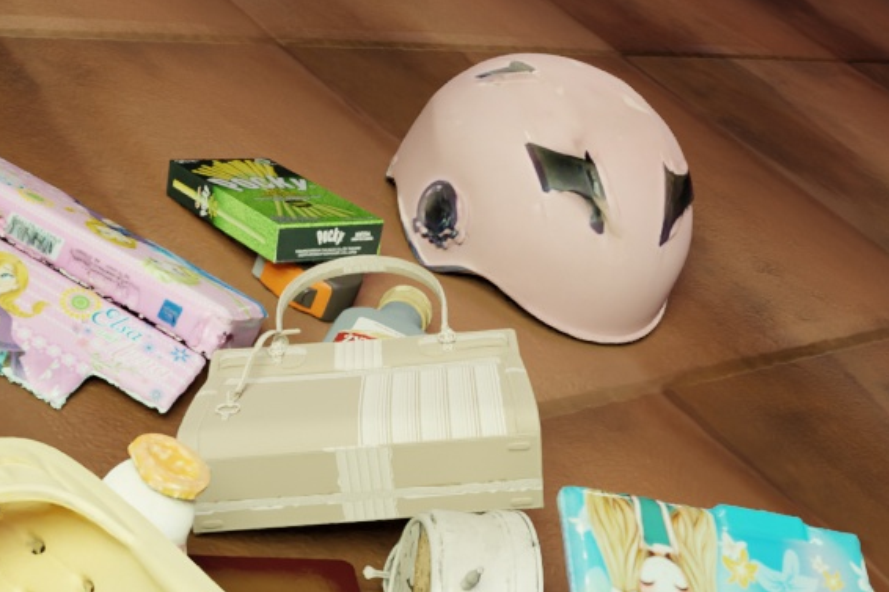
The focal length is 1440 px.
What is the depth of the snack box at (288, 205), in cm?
96.7
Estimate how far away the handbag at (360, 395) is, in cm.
78.1
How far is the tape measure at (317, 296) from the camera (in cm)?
94.8
